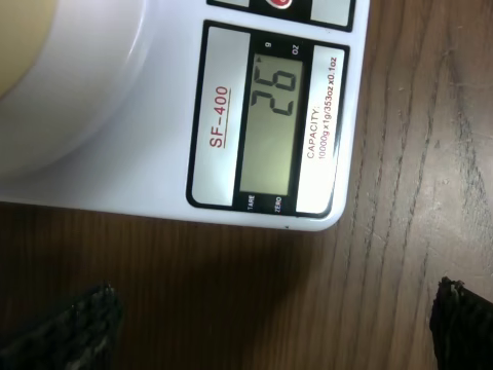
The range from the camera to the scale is 12.5 centimeters.
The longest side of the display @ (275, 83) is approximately 5.2 centimeters.
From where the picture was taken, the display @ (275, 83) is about 12.7 centimeters away.
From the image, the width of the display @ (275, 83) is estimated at 1.8 centimeters.
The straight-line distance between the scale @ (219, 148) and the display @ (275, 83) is 3.3 centimeters.
